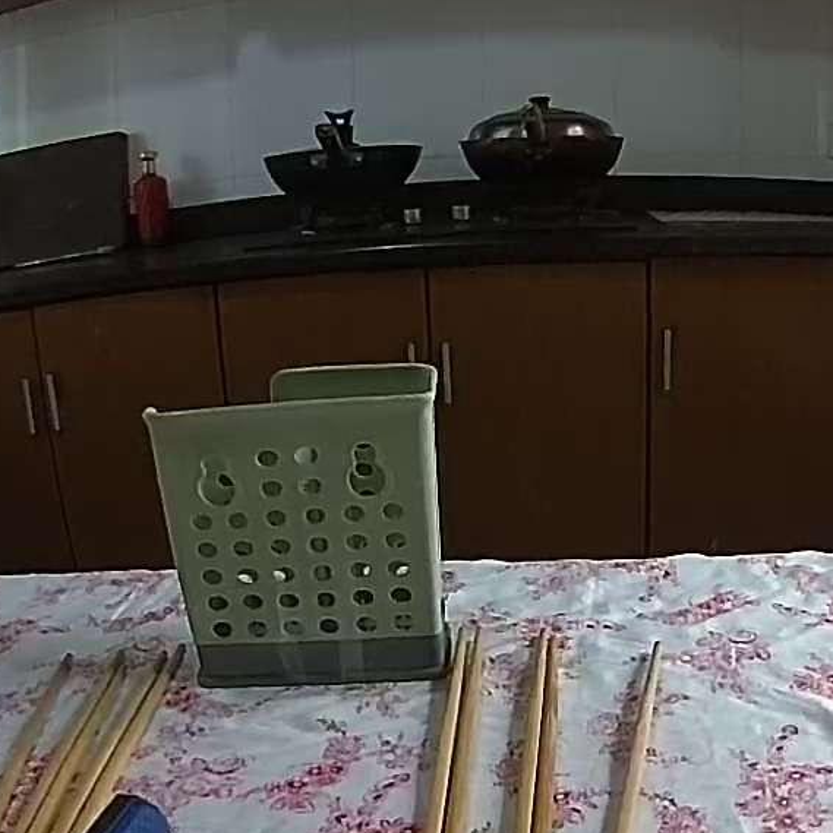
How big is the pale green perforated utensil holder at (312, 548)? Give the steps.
Actual size: about 15.7 cm
Edges: (290, 368), (306, 684)
Size in the image = sqrt((306 - 290)^2 + (684 - 368)^2) = 316 px
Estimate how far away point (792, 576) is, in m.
0.543
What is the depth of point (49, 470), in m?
1.565
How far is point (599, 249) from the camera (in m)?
1.477
